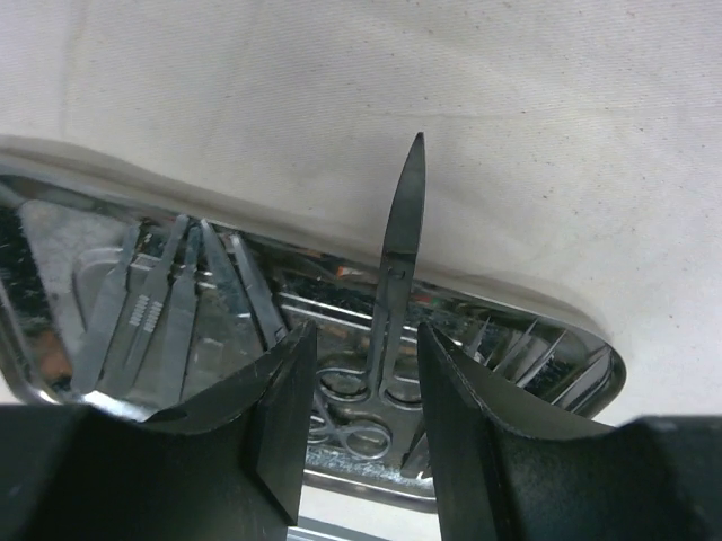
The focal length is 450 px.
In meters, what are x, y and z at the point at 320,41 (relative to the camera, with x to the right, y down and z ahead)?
(-0.012, -0.056, 0.105)

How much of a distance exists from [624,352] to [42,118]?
0.678 feet

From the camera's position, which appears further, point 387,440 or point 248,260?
point 387,440

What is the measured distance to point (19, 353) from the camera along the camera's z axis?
0.203 metres

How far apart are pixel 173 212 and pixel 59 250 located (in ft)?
0.189

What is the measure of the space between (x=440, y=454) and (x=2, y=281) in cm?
18.2

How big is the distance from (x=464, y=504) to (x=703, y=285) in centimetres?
11.4

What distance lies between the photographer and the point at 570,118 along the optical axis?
0.110m

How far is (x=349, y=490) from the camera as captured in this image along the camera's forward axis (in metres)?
0.253

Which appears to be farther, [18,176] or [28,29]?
[18,176]

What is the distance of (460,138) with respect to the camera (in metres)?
0.116

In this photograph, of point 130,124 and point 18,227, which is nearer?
point 130,124

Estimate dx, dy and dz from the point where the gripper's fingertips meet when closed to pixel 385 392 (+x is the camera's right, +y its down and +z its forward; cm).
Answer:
(0.8, 3.2, 4.2)

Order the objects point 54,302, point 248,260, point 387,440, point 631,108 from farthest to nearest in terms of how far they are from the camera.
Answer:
point 387,440 > point 54,302 > point 248,260 > point 631,108

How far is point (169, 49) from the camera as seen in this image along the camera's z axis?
0.361ft

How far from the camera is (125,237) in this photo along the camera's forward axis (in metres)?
0.156

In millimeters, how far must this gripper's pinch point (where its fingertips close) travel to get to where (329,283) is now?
21

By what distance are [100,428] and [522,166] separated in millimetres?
113

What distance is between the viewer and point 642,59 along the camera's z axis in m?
0.099

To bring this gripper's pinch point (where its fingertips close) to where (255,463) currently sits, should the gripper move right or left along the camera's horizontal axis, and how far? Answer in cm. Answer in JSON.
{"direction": "left", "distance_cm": 1.7}

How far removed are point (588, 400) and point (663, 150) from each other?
103 mm

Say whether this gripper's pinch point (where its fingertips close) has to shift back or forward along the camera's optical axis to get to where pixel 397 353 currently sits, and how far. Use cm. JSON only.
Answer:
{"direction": "forward", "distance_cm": 2.2}

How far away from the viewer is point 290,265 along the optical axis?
0.494 ft

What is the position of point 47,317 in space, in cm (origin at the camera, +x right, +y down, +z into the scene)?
(-13.9, 1.7, 18.9)

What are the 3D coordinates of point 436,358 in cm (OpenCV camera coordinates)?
(1.6, 2.0, 10.7)

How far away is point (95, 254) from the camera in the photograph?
0.537 feet

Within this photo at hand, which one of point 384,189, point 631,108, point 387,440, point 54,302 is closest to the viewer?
point 631,108
